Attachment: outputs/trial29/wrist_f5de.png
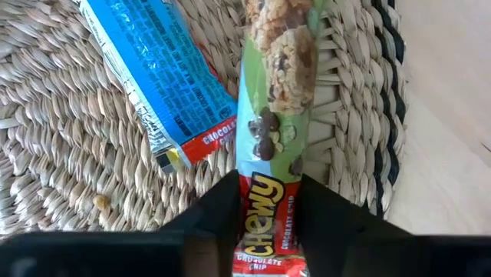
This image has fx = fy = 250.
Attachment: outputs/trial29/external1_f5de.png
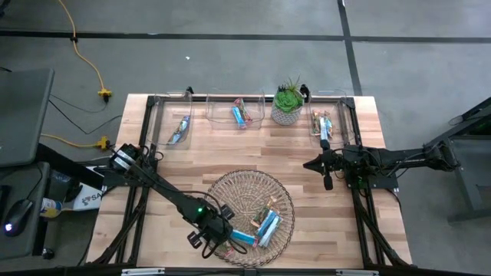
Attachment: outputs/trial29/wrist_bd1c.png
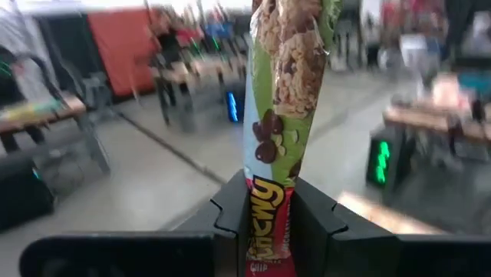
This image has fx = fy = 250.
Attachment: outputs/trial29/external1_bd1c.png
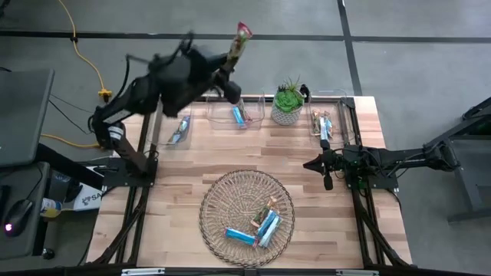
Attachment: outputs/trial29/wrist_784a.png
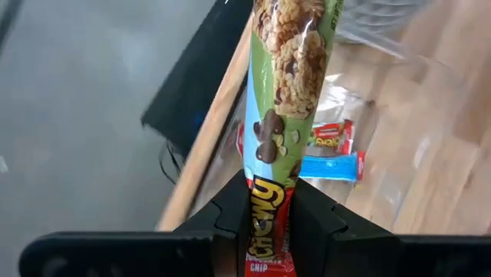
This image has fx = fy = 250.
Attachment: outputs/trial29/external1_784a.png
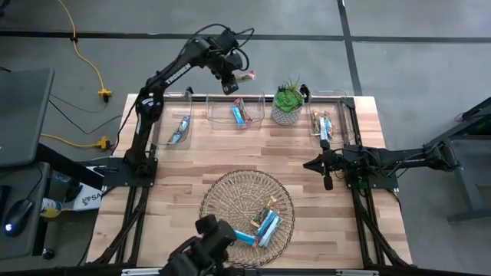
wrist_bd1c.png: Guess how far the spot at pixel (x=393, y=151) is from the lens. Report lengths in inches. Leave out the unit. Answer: 68.9
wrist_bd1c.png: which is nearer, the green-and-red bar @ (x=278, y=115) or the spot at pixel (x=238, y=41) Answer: green-and-red bar @ (x=278, y=115)
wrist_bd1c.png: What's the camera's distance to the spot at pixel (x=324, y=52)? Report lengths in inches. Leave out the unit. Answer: 2.9
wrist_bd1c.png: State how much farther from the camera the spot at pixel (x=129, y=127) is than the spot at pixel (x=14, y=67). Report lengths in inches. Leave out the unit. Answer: 58.7
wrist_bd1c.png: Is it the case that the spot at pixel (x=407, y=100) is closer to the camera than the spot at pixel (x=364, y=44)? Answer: Yes.
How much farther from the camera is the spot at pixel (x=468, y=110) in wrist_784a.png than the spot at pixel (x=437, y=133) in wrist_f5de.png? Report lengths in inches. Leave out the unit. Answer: 7.1
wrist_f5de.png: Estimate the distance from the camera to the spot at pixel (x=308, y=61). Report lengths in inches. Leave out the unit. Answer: 2.9
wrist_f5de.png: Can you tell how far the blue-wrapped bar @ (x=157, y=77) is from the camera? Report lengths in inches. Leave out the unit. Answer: 3.5
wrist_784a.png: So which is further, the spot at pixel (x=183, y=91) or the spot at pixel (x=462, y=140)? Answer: spot at pixel (x=183, y=91)
